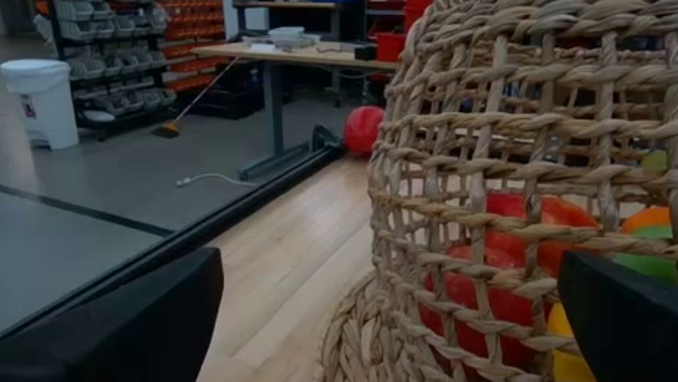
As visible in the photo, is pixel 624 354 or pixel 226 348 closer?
pixel 624 354

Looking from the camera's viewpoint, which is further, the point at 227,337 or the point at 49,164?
the point at 49,164

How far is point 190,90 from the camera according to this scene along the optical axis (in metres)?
4.50

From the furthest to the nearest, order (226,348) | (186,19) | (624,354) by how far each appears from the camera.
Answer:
(186,19) → (226,348) → (624,354)

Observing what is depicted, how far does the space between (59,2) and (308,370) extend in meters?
4.07

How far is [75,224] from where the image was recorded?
2.56 m

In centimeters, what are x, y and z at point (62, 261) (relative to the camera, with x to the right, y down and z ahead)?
(-125.8, 32.2, 221.0)

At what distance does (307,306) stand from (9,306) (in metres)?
2.01

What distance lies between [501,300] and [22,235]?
278.8 centimetres

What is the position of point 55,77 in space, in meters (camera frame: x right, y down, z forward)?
(-1.985, -0.796, 3.392)

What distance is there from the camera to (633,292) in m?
0.08

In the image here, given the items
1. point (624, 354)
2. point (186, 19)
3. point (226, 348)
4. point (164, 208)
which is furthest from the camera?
point (186, 19)

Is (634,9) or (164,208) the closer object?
(634,9)

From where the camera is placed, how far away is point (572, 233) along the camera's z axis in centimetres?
17.4

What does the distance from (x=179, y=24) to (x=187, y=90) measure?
586mm

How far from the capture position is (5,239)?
2.41m

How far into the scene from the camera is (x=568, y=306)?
10.3cm

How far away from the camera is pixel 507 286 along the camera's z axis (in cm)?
19.1

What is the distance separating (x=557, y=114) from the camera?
18.0cm

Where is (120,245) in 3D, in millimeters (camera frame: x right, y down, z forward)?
(-1058, 264, 2346)

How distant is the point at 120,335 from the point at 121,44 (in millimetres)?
4482

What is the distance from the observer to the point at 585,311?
96mm

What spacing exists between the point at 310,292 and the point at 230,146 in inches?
133.96
